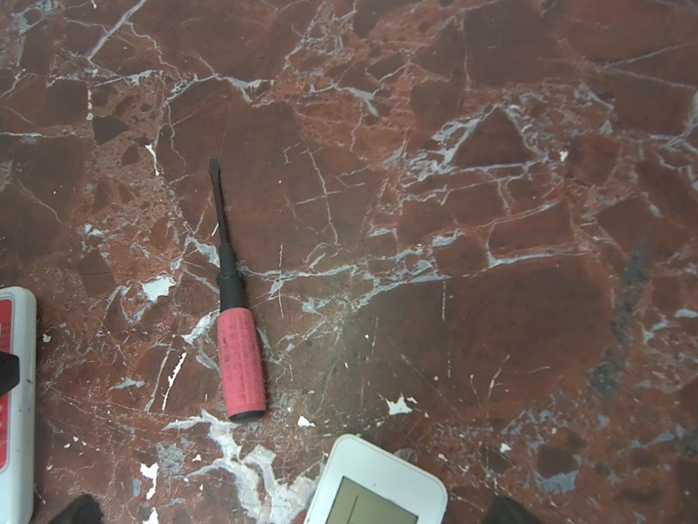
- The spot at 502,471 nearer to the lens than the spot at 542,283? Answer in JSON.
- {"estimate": true}
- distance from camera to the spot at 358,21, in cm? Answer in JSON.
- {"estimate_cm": 29.3}
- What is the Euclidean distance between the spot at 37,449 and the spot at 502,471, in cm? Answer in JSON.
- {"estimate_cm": 25.4}
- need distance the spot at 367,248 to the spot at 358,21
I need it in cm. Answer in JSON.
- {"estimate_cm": 16.4}
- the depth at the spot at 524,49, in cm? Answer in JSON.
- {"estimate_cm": 27.9}
